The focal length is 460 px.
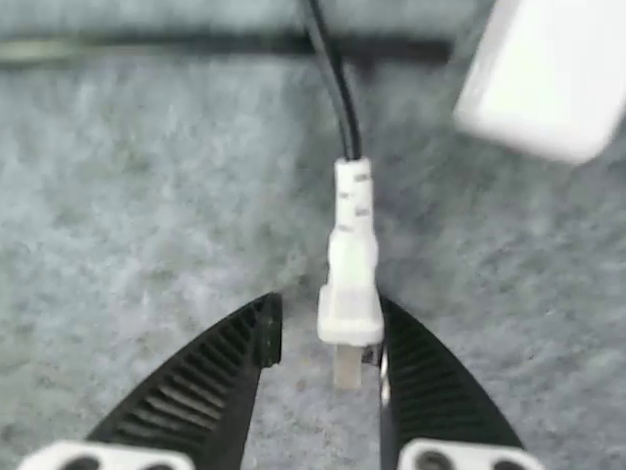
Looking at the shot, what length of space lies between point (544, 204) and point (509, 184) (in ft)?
0.033

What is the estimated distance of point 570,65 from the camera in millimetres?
70

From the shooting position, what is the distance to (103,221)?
114mm

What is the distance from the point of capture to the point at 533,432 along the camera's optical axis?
0.131 m

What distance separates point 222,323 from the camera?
0.110 metres

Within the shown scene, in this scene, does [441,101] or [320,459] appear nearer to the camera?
[441,101]

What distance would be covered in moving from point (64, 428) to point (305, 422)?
72 millimetres

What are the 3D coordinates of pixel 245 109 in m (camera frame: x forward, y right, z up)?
(0.102, -0.015, 0.028)

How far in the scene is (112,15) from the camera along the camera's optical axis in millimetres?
96

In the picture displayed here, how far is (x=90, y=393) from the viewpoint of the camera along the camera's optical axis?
0.439 feet

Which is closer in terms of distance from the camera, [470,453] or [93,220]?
[470,453]

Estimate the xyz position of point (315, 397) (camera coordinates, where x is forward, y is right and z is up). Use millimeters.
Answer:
(130, 1, -46)

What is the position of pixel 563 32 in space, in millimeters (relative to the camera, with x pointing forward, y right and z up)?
(69, 38, 31)

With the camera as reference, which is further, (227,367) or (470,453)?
(227,367)

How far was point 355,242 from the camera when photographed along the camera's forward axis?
0.316ft

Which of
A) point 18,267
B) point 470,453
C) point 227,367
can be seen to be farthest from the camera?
point 18,267

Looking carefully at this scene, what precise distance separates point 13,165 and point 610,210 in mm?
140

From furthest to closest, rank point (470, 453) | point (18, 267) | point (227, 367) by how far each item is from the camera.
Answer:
1. point (18, 267)
2. point (227, 367)
3. point (470, 453)

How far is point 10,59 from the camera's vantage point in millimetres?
101

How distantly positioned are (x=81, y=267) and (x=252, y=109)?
2.38 inches

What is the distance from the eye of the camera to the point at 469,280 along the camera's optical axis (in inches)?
4.51

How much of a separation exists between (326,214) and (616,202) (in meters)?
0.067

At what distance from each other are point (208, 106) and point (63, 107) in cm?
3.3
